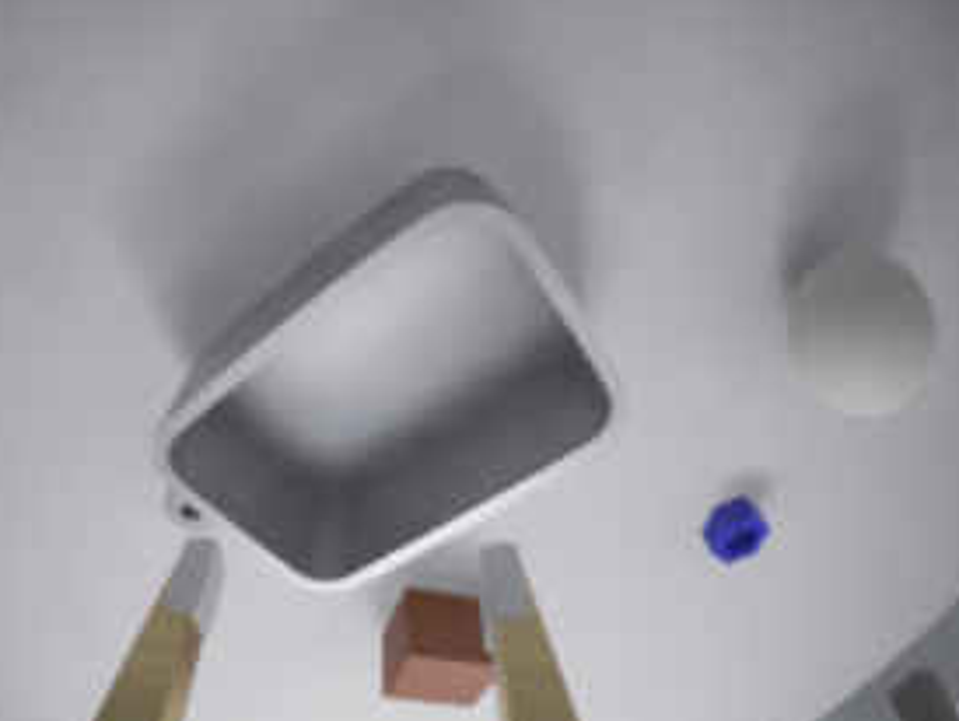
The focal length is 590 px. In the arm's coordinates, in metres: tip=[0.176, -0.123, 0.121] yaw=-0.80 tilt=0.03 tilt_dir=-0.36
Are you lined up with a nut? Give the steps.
Nut: at (733, 519)
Spot straight below the gripper: (362, 351)
Gap right in the image ≈ 0.185 m
Gap up in the image ≈ -0.086 m
Image right, in the arm's axes = (cos(yaw), sin(yaw)) = (cos(-0.80), sin(-0.80)) = (0.697, -0.717)
Image up, in the arm's axes = (-sin(yaw), cos(yaw)) = (0.717, 0.697)
Move = gap right · image right + gap up · image up = 0.185 · (0.697, -0.717) + (-0.086) · (0.717, 0.697) = (0.067, -0.193) m
New position = tip + move = (0.176, -0.123) + (0.067, -0.193) = (0.243, -0.316) m
Distance to move = √(0.067² + (-0.193)²) = 0.204 m
Lined up (within 0.02 m)? 0.204 ≥ 0.02, so no
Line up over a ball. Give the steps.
Ball: at (862, 334)
Spot straight below the gripper: (362, 351)
Gap right in the image ≈ 0.174 m
Gap up in the image ≈ 0.040 m
Image right, in the arm's axes = (cos(yaw), sin(yaw)) = (cos(-0.80), sin(-0.80)) = (0.697, -0.717)
Image up, in the arm's axes = (-sin(yaw), cos(yaw)) = (0.717, 0.697)
Move = gap right · image right + gap up · image up = 0.174 · (0.697, -0.717) + 0.040 · (0.717, 0.697) = (0.150, -0.097) m
New position = tip + move = (0.176, -0.123) + (0.150, -0.097) = (0.326, -0.220) m
Distance to move = √(0.150² + (-0.097)²) = 0.179 m
Already lined up (within 0.02 m)? 0.179 ≥ 0.02, so no
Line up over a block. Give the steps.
Block: at (435, 649)
Spot straight below the gripper: (362, 351)
Gap right in the image ≈ 0.032 m
Gap up in the image ≈ -0.142 m
Image right, in the arm's axes = (cos(yaw), sin(yaw)) = (cos(-0.80), sin(-0.80)) = (0.697, -0.717)
Image up, in the arm's axes = (-sin(yaw), cos(yaw)) = (0.717, 0.697)
Move = gap right · image right + gap up · image up = 0.032 · (0.697, -0.717) + (-0.142) · (0.717, 0.697) = (-0.080, -0.122) m
New position = tip + move = (0.176, -0.123) + (-0.080, -0.122) = (0.096, -0.245) m
Distance to move = √((-0.080)² + (-0.122)²) = 0.146 m
Already lined up (within 0.02 m)? 0.146 ≥ 0.02, so no
